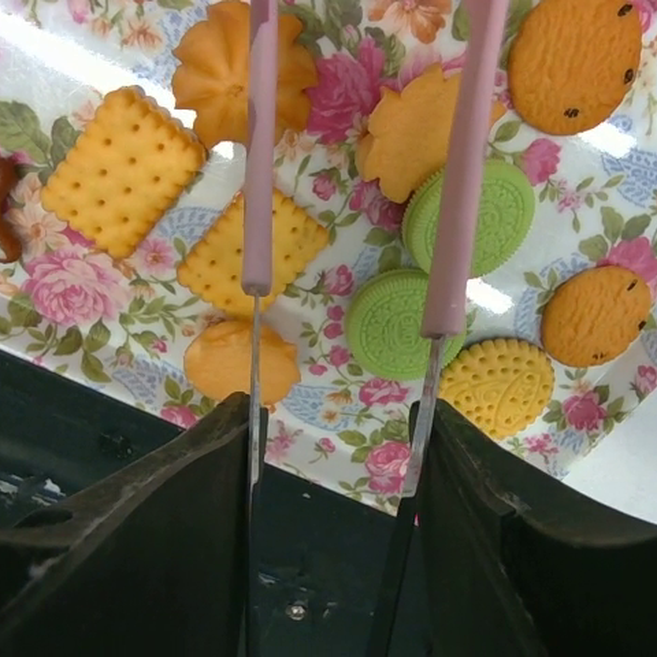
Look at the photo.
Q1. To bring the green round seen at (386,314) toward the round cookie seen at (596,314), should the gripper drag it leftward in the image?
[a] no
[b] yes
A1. a

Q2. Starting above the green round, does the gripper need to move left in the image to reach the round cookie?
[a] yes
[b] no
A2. b

